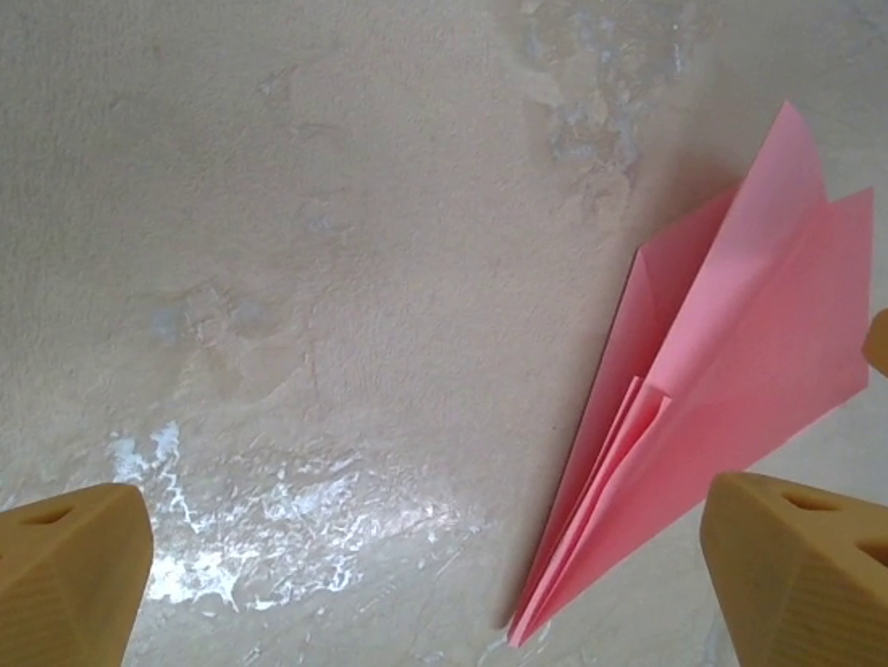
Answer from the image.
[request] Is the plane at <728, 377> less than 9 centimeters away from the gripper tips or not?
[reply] no
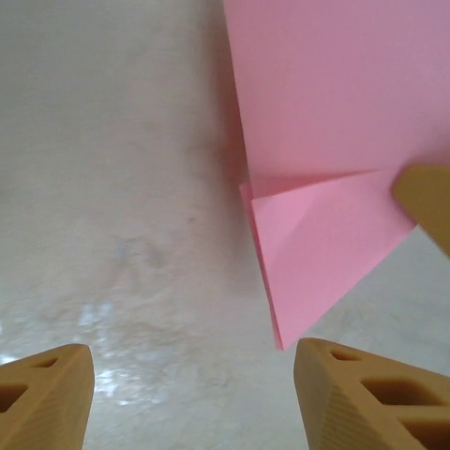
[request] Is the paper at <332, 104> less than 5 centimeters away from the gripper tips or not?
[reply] no
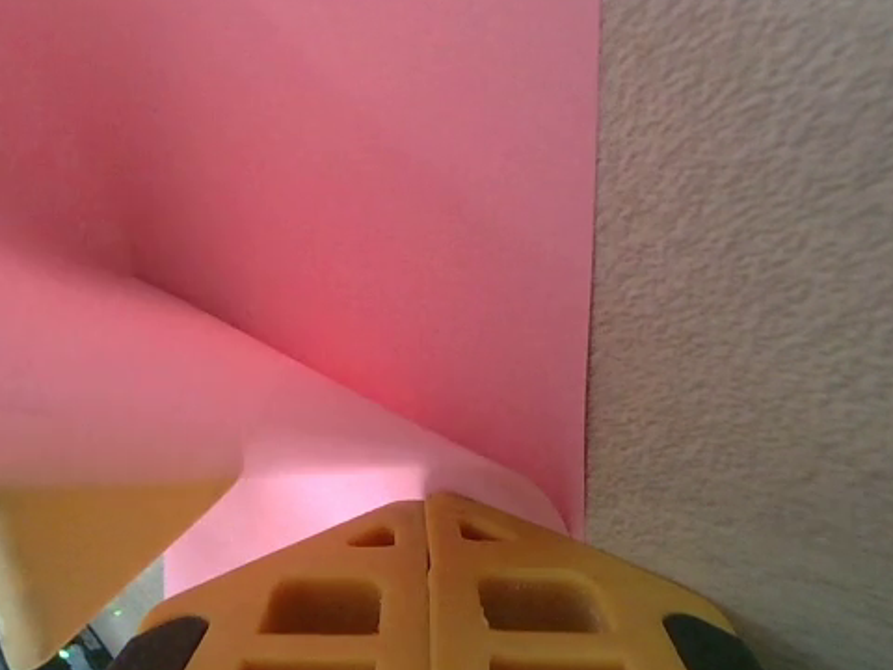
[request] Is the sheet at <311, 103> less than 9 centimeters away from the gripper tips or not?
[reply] yes
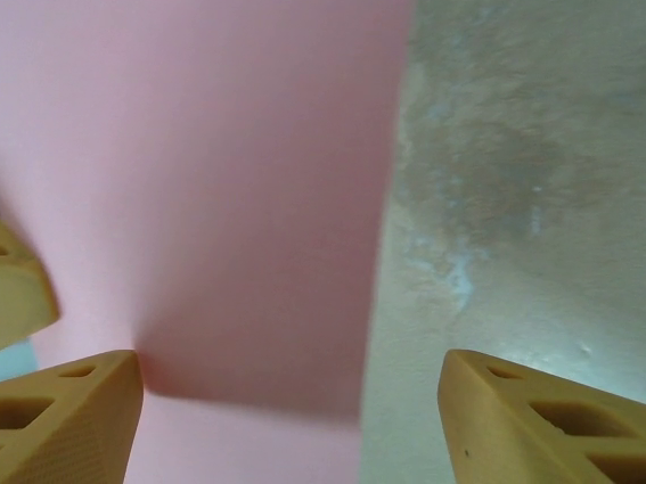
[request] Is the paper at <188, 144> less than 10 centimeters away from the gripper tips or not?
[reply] yes
